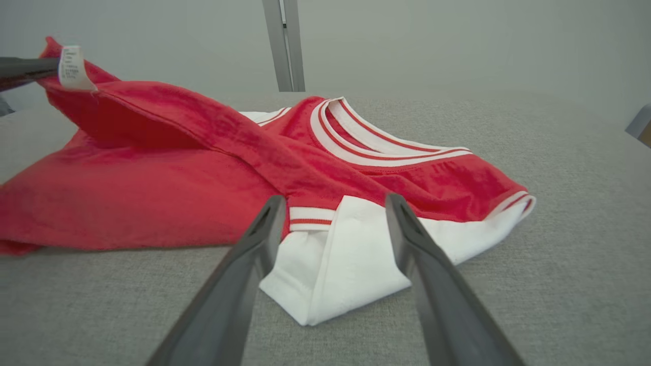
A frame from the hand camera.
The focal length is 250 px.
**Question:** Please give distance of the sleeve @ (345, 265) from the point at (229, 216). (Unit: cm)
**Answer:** 8.7 centimetres.

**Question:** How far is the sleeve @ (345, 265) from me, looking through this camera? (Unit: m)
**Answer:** 0.152 metres.

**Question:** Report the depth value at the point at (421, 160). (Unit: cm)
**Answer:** 20.1 centimetres.

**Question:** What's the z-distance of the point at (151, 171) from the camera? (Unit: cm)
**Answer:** 18.4 centimetres.

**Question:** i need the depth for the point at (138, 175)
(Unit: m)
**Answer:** 0.179 metres.

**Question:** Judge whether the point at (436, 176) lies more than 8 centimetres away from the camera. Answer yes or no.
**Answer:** Yes.

